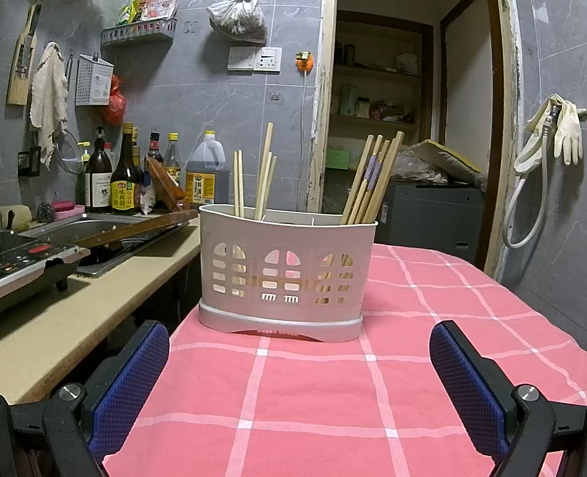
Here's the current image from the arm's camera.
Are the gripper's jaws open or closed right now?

The gripper is open, with its two jaws wide apart.

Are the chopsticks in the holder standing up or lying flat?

Standing up

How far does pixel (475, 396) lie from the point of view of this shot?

Around 2.8 inches.

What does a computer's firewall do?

Filters network traffic

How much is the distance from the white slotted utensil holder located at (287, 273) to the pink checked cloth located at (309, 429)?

About 6.1 inches.

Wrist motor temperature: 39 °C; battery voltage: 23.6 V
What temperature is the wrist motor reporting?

39 °C

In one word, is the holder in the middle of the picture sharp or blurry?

Sharp

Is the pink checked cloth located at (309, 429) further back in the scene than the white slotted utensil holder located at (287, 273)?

no

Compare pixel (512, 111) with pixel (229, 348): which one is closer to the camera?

That would be pixel (229, 348).

